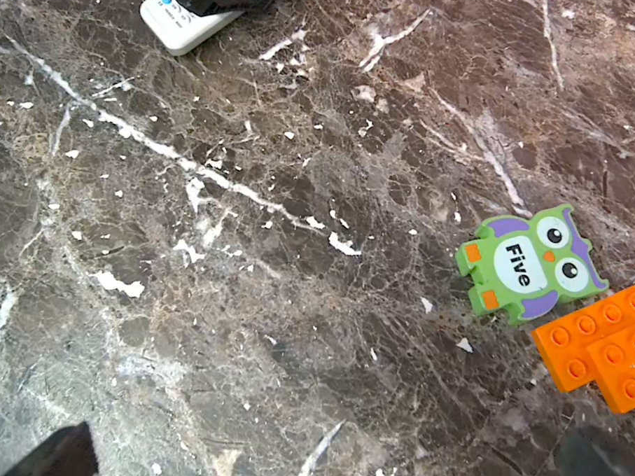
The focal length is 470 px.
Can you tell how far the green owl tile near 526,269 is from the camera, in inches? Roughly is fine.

10 inches.

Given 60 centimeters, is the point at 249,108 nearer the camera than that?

Yep.

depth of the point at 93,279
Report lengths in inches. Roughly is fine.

11 inches.

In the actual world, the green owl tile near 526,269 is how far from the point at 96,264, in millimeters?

250 millimeters.

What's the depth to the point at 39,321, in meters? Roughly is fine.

0.28 meters.

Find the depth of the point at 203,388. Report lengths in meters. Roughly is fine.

0.27 meters.

